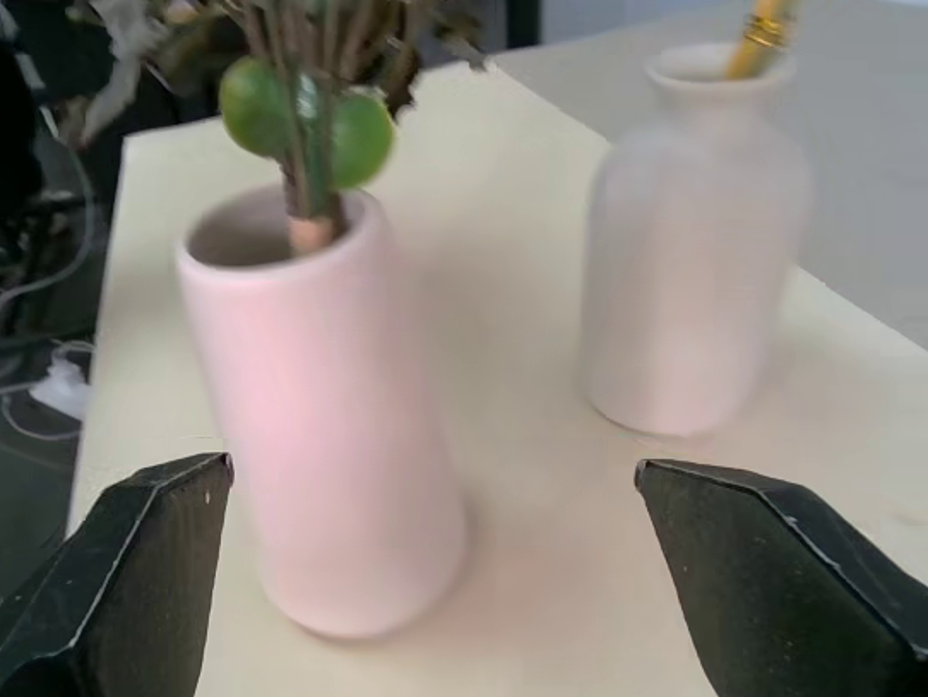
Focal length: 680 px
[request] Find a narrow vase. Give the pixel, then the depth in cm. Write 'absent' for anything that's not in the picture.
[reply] (690, 257), 23.7 centimetres
